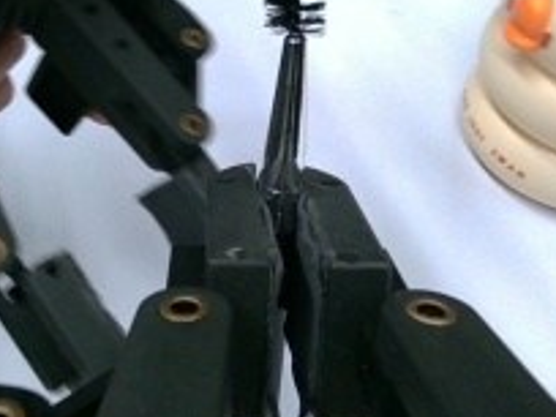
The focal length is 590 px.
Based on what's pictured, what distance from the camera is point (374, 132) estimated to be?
0.993 ft

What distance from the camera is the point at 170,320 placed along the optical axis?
0.065 meters

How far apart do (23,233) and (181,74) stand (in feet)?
0.529

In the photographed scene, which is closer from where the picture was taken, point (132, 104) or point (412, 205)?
point (132, 104)

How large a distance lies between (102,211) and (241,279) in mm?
217

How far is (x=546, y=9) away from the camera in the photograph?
0.212 metres

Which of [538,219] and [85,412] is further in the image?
[538,219]

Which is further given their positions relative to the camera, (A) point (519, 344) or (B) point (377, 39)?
(B) point (377, 39)

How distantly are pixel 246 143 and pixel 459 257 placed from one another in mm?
113

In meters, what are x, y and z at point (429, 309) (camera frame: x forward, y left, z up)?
(0.072, -0.017, -0.012)

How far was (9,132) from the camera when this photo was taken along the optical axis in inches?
11.95

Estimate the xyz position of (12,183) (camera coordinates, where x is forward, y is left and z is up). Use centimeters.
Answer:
(28.5, 13.3, 1.2)

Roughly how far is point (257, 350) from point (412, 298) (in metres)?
0.020

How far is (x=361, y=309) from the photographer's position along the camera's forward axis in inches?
2.94

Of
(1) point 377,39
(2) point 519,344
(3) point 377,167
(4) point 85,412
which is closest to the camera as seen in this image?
(4) point 85,412

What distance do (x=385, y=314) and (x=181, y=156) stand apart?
0.268ft

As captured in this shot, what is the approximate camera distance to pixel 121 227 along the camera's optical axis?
0.887 ft

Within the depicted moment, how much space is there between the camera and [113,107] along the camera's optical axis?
0.463ft

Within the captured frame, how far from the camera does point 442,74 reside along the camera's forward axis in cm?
32.5

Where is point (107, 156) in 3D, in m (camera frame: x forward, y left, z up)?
(0.294, 0.087, 0.026)

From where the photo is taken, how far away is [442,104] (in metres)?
0.312

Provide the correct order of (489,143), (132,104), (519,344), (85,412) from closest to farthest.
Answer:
1. (85,412)
2. (132,104)
3. (519,344)
4. (489,143)
